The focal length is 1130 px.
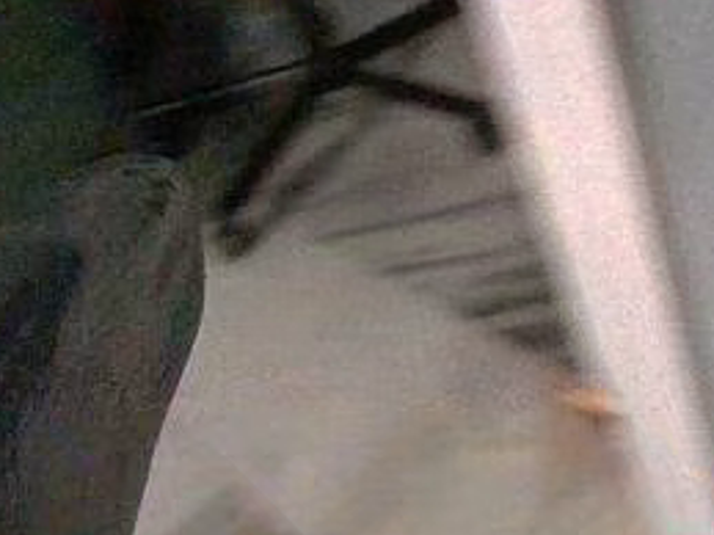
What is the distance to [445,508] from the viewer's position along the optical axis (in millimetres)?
927

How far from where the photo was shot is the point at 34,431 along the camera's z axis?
70 mm

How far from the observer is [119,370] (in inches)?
3.27

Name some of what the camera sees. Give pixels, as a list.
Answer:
- fridge [629, 175]

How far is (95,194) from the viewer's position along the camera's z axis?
0.288ft

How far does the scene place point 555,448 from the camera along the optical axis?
92.1 centimetres
